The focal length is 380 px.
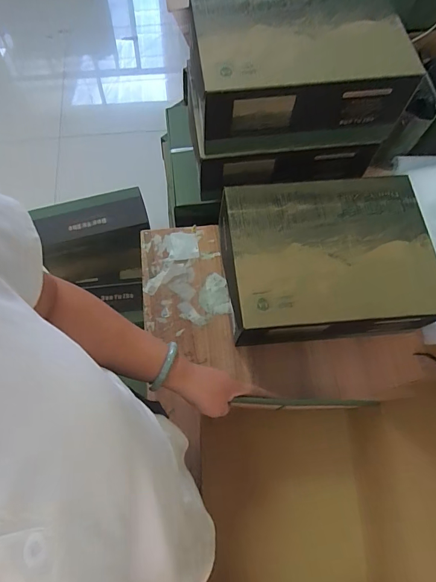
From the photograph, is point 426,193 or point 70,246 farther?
point 70,246

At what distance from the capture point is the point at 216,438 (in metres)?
0.67

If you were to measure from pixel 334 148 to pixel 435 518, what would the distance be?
570 mm

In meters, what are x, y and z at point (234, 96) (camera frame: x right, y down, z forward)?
(0.024, -0.287, 0.555)

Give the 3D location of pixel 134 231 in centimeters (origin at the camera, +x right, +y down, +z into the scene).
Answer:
(-23.5, -16.8, 104.3)

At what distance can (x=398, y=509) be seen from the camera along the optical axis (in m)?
0.53

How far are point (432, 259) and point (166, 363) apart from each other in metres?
0.45

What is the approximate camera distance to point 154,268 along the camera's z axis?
730 mm

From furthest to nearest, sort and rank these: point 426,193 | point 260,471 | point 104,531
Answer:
point 426,193
point 260,471
point 104,531

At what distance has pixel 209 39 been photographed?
0.61m

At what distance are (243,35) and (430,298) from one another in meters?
0.51

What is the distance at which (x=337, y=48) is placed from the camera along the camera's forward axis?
1.967 ft

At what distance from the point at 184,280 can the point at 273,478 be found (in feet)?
1.23

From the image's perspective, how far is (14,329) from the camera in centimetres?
22.2

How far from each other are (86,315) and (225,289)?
33.1cm

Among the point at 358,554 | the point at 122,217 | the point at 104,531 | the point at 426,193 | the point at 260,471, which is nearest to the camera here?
the point at 104,531

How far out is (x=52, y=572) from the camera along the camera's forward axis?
0.18m

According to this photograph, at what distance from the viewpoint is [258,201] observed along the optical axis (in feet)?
2.11

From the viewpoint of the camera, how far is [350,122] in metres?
0.64

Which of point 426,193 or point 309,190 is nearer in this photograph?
point 309,190

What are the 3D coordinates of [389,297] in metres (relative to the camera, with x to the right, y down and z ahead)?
(0.262, 0.008, 0.605)

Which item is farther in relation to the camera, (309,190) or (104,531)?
(309,190)

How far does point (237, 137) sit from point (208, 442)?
522mm
